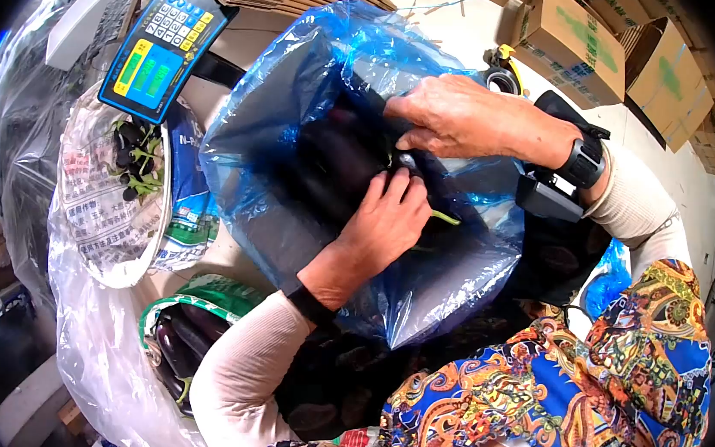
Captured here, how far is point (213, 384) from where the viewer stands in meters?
0.182

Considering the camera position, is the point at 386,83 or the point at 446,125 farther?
the point at 386,83

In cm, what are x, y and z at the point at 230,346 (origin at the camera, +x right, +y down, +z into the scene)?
(-12.0, 11.4, 20.8)

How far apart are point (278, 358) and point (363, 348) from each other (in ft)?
0.542

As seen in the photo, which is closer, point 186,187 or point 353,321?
point 353,321

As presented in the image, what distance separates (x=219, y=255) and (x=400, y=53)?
0.722m

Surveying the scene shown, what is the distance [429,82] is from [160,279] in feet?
3.320

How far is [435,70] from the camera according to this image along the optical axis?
267 millimetres

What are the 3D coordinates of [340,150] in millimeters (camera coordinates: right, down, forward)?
(-25, -104, 370)

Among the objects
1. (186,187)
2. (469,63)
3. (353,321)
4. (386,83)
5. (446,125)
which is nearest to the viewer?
(446,125)

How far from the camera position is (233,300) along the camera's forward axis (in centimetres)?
50.7

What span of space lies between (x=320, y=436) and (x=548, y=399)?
0.886 feet

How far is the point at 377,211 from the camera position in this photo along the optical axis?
0.962ft

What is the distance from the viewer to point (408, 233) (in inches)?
11.73

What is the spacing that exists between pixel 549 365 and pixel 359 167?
13.11 inches

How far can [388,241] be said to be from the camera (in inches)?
11.44

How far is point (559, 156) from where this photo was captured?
151 millimetres

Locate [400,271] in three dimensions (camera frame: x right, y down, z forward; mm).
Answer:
(58, 64, 348)

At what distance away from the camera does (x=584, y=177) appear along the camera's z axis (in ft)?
0.491

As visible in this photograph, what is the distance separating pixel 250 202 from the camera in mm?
331

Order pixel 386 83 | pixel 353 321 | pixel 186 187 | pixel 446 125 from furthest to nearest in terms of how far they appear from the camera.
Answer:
1. pixel 186 187
2. pixel 353 321
3. pixel 386 83
4. pixel 446 125

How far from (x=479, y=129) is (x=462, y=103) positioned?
0.084 feet
